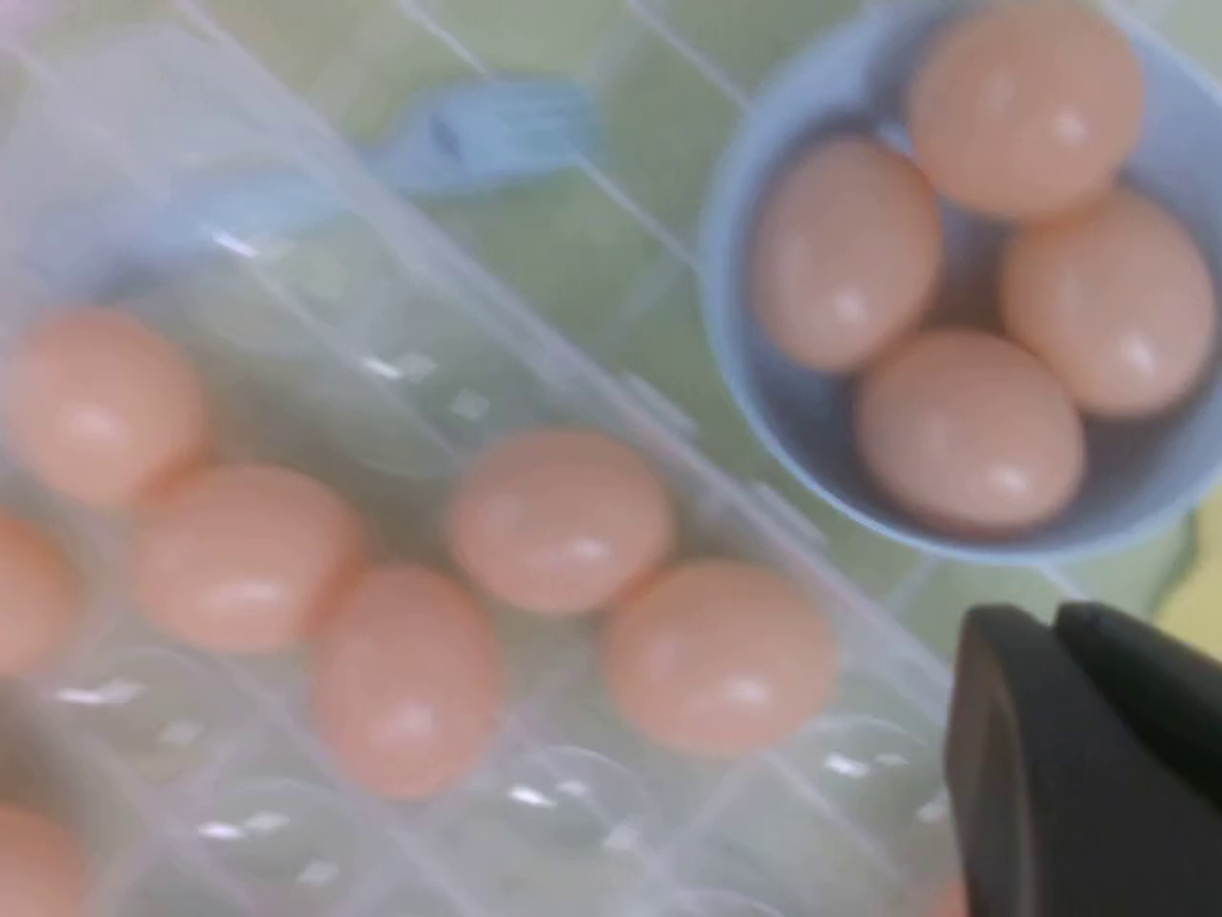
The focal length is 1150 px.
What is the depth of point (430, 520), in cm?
32.0
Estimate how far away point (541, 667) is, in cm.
30.6
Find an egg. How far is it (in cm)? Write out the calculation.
Location: (850, 209)
Edges: (766, 332), (921, 176)
Apparent size = √((921 − 766)² + (332 − 176)²) = 220 px
True size ≈ 5.3 cm
Distance = focal length × true size ÷ apparent size = 1150 × 5.3 ÷ 220 = 27.7 cm
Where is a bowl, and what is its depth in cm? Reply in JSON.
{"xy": [1152, 469], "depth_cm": 26.5}
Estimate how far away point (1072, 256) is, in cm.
27.2
